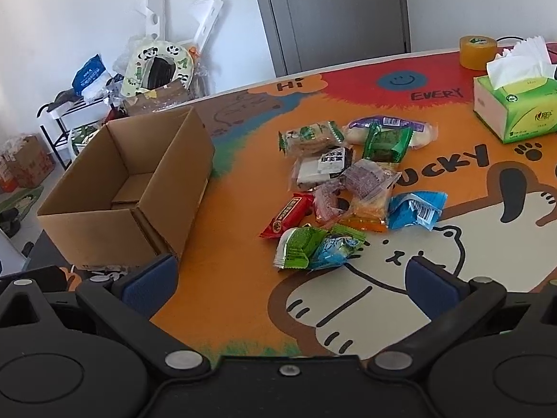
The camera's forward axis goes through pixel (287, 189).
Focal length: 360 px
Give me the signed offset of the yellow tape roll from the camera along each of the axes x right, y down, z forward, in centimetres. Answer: (36.0, -23.7, 58.9)
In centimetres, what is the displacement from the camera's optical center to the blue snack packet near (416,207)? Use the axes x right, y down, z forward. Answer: (12.3, 3.3, 33.1)
